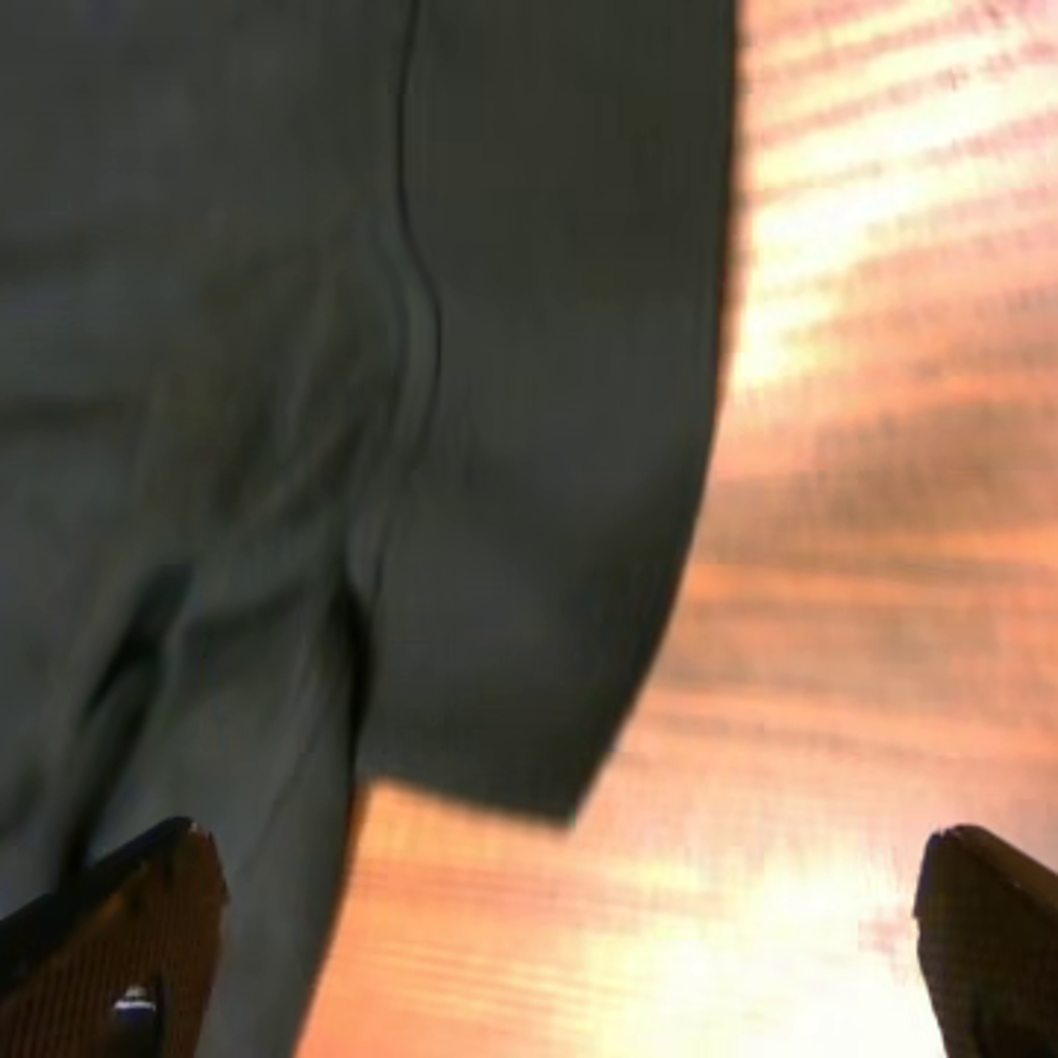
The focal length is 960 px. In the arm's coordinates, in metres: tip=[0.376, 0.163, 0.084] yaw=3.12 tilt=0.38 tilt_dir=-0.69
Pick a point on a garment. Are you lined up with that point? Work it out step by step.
Garment: pixel (180, 307)
Going straight down, the gripper lands at: (718, 618)
Offset right in the picture ≈ -0.120 m
Offset up in the picture ≈ 0.059 m
Picture right, in the arm's axes = (cos(yaw), sin(yaw)) = (cos(3.12), sin(3.12)) = (-1.000, 0.022)
Picture up, in the arm's axes = (-sin(yaw), cos(yaw)) = (-0.022, -1.000)
Move = offset right × picture right + offset up × picture up = -0.120 × (-1.000, 0.022) + 0.059 × (-0.022, -1.000) = (0.119, -0.062) m
New position = tip + move = (0.376, 0.163) + (0.119, -0.062) = (0.495, 0.101) m
Distance to move = √(0.119² + (-0.062)²) = 0.134 m
Lined up (within 0.02 m)? 0.134 ≥ 0.02, so no
